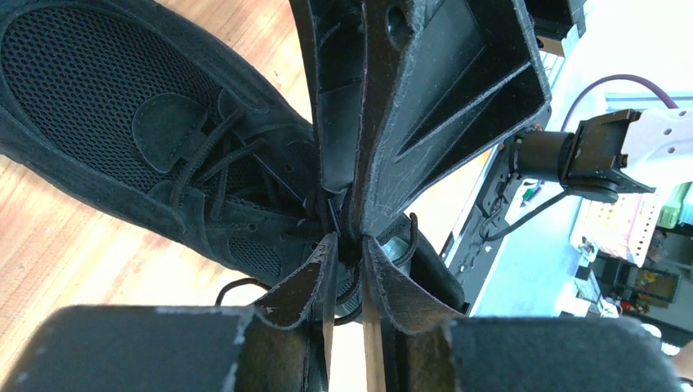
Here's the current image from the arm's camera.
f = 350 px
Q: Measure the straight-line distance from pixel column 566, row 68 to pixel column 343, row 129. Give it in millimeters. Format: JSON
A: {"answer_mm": 535}
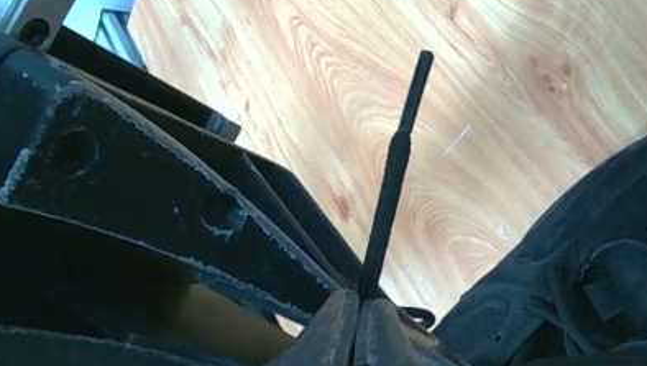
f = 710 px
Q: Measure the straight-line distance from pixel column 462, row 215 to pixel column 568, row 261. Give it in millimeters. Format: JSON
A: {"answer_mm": 132}
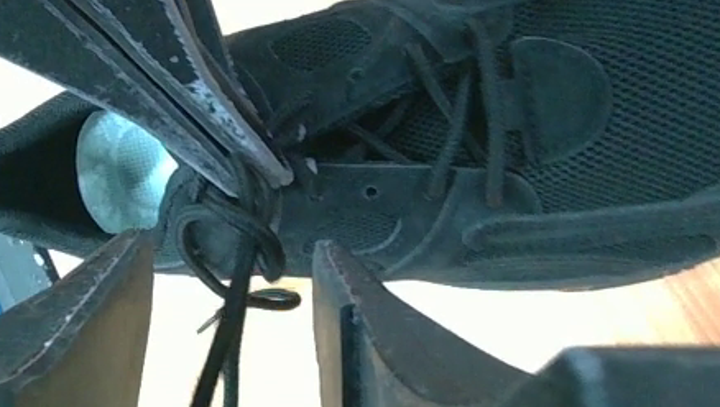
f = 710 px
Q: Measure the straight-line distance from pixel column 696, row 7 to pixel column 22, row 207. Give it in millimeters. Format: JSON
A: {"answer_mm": 209}
